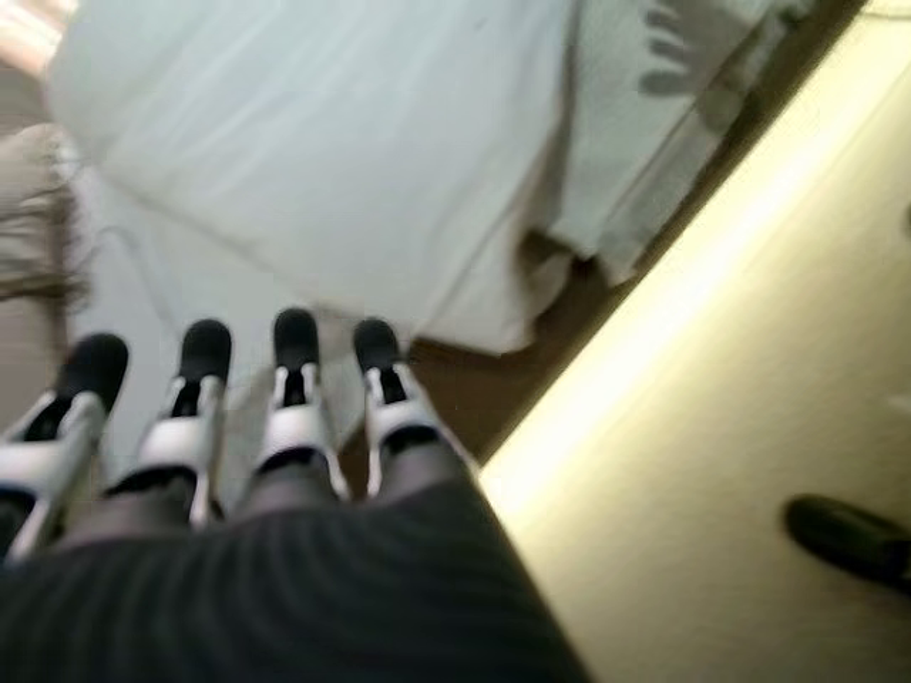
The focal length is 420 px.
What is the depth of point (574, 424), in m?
0.509
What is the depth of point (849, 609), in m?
0.466
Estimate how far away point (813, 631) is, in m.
0.483
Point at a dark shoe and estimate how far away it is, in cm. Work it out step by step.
Location: (854, 538)
Opposite edges: (840, 568), (863, 508)
Size in pixels = sqrt((863 - 840)^2 + (568 - 508)^2) = 64 px
True size ≈ 7.4 cm
Distance from the camera = focal length * true size / size in pixels = 420 * 7.4 / 64 = 48.6 cm
